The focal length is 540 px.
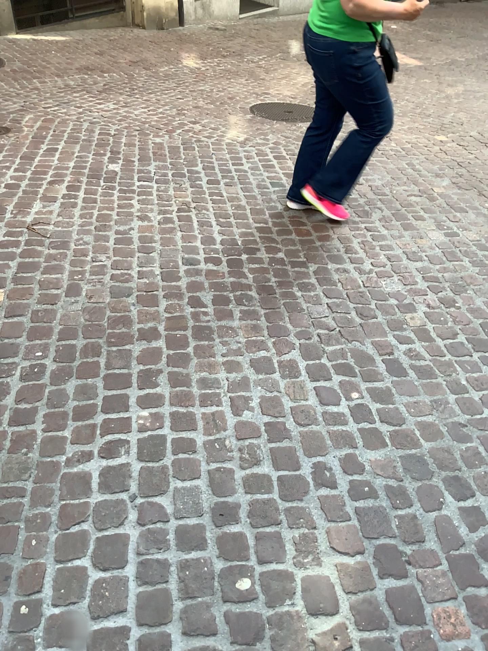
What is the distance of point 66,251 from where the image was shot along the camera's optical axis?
2.57m

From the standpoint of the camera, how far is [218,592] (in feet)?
4.58

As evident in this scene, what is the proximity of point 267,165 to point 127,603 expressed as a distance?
9.83ft

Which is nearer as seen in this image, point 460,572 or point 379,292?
point 460,572

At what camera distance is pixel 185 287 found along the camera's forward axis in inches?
95.9

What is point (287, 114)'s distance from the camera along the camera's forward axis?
483cm

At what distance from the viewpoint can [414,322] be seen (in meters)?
2.38

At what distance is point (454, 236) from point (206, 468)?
2117mm

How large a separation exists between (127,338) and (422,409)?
1.15m

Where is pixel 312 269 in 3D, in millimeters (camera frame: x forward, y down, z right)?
(2652, -266, 332)

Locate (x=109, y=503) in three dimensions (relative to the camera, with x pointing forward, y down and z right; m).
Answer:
(1.58, 0.52, -0.40)

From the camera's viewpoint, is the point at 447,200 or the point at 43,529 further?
the point at 447,200

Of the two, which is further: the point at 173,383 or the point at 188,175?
the point at 188,175

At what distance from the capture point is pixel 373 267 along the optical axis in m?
2.72

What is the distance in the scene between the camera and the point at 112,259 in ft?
8.38

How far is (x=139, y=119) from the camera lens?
436cm

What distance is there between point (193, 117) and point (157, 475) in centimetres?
363

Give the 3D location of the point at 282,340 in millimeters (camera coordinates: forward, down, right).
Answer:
(2207, 70, 152)

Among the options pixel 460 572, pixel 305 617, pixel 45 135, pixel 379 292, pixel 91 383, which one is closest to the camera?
pixel 305 617

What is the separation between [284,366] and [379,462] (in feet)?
1.71

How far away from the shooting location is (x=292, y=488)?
1.66 m

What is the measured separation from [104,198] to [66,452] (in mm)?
1759

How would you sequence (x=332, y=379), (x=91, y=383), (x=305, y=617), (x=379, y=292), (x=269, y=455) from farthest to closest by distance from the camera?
1. (x=379, y=292)
2. (x=332, y=379)
3. (x=91, y=383)
4. (x=269, y=455)
5. (x=305, y=617)
